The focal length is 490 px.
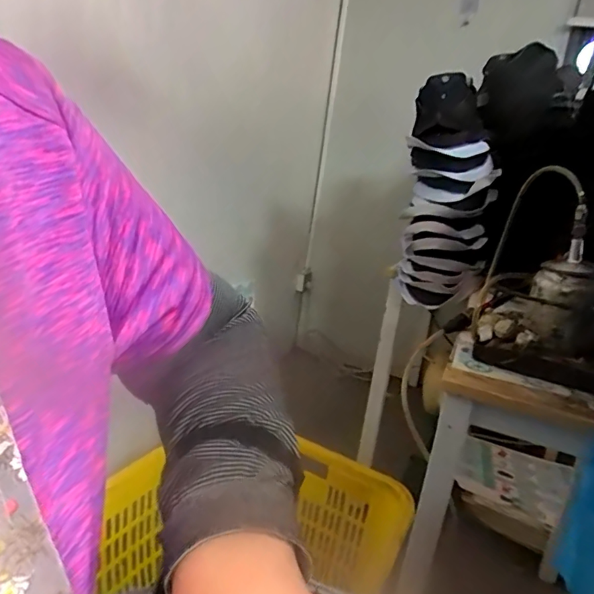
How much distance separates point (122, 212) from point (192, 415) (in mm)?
126

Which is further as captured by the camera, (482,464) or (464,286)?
(482,464)

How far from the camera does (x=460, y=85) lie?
103.2 centimetres

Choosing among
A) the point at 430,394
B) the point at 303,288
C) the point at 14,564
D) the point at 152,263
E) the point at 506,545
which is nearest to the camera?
the point at 14,564

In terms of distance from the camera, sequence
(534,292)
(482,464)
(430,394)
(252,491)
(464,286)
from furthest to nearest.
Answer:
(430,394), (482,464), (464,286), (534,292), (252,491)

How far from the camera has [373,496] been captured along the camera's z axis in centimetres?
107.7

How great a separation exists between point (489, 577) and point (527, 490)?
0.370 meters

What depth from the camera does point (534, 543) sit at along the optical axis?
1.378 metres

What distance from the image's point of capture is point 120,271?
0.274m

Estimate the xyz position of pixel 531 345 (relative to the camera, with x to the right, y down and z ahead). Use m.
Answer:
(0.349, 0.071, 0.732)

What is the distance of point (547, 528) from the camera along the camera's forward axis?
4.649ft

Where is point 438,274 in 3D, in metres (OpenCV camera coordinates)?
(0.335, -0.053, 1.164)

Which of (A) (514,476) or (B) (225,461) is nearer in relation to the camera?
(B) (225,461)

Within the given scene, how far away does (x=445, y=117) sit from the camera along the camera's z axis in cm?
102.9

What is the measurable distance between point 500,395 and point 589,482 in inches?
5.85

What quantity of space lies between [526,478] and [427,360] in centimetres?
55.6

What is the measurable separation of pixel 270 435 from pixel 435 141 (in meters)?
0.975

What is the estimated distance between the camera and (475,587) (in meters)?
1.363

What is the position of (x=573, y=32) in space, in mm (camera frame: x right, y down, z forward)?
(681, -650, 1212)

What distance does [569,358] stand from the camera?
70.9 cm

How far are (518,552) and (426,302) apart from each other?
81.1 centimetres

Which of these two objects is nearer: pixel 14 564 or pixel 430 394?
pixel 14 564

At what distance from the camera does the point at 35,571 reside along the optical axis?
191mm
